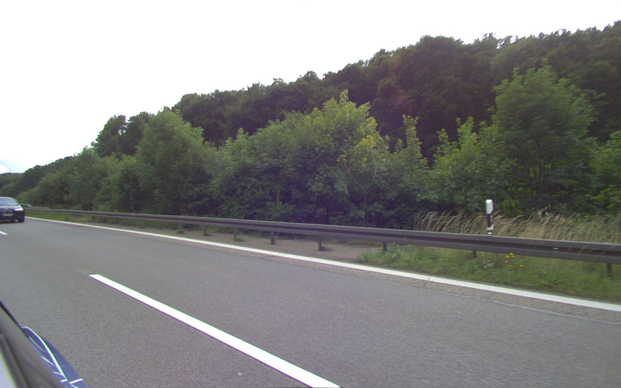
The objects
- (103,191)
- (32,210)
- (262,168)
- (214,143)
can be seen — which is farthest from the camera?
(32,210)

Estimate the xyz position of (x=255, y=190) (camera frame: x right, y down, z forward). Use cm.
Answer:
(-233, -12, 1494)

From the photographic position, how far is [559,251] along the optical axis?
17.4 ft

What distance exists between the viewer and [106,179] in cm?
2470

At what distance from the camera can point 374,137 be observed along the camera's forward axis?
15029 millimetres

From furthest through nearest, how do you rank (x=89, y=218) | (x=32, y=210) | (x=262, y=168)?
(x=32, y=210), (x=89, y=218), (x=262, y=168)

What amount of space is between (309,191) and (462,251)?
7.27 m

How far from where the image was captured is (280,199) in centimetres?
1458

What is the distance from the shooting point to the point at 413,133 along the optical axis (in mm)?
13082

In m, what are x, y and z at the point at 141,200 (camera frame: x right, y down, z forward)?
(-10.99, 0.49, 21.66)

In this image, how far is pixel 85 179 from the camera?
90.4 feet

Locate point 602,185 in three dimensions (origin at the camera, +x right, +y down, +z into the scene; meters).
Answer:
(10.20, -0.25, 11.07)

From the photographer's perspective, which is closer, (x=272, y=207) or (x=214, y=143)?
(x=272, y=207)

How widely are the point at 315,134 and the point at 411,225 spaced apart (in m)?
6.09

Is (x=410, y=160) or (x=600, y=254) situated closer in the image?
(x=600, y=254)

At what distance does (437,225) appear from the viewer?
1366cm

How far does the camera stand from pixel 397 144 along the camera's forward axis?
1431 cm

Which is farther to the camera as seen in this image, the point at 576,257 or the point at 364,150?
the point at 364,150

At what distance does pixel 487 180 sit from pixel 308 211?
22.6 feet

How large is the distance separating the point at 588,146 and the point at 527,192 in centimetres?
232

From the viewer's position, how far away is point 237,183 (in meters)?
15.6

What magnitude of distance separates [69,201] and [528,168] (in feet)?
116

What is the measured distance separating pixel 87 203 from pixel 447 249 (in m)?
27.9
